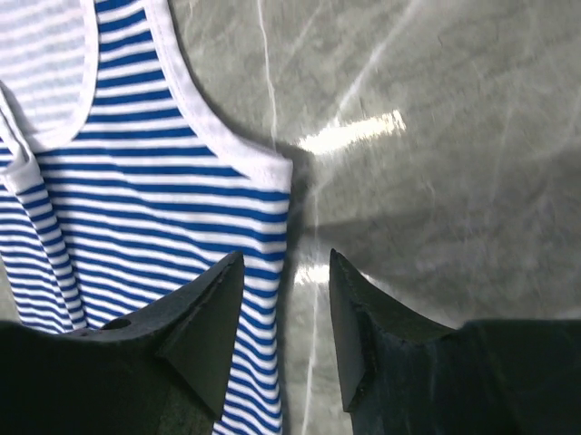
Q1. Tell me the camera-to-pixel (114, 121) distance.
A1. Approximately 20.3 centimetres.

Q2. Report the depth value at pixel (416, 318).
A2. It's roughly 8.0 centimetres from the lens.

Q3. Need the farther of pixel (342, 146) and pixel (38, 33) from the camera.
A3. Pixel (38, 33), it's more distant.

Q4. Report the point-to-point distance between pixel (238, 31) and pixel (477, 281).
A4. Just about 13.9 centimetres.

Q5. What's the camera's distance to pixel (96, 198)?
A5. Approximately 23.2 centimetres.

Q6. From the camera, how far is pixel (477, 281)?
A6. Maybe 13.0 centimetres.

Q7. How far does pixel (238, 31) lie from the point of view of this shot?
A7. 15.0 centimetres, roughly.

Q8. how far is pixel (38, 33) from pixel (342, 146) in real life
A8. About 21.0 centimetres, straight-line.

